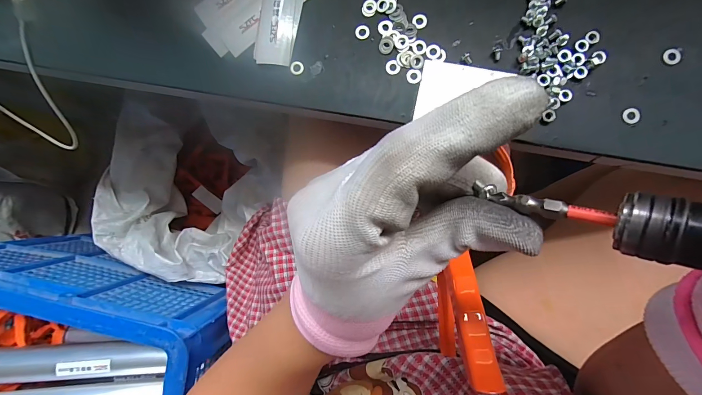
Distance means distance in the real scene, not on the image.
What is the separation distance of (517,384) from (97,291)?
22.19 inches

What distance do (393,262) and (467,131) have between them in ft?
0.20

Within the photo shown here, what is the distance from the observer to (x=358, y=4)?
26.9 cm

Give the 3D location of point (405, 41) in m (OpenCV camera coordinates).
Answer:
(0.045, -0.131, 0.262)

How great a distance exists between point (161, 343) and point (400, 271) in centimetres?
36.5

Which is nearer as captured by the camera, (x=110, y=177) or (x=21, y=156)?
(x=110, y=177)

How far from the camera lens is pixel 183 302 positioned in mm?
505

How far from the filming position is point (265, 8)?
0.888 feet

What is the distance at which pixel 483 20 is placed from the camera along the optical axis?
0.26 m

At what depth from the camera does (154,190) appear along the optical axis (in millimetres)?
588

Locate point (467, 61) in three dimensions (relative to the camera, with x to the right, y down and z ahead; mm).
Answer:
(95, -111, 257)

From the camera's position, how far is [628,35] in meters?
0.26

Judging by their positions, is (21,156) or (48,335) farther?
(21,156)

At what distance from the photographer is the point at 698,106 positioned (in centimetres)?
24.7

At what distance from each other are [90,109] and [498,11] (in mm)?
1040

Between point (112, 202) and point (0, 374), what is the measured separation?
0.994 feet

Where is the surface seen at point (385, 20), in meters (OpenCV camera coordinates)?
(0.029, -0.150, 0.265)

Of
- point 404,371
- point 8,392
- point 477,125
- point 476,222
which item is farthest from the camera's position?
point 8,392

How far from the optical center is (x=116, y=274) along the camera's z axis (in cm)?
56.4

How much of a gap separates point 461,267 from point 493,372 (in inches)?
2.62

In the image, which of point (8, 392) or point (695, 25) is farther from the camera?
point (8, 392)

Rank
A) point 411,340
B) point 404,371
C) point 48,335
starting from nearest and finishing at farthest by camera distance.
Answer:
point 404,371 → point 411,340 → point 48,335

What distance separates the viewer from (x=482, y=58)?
0.850 feet
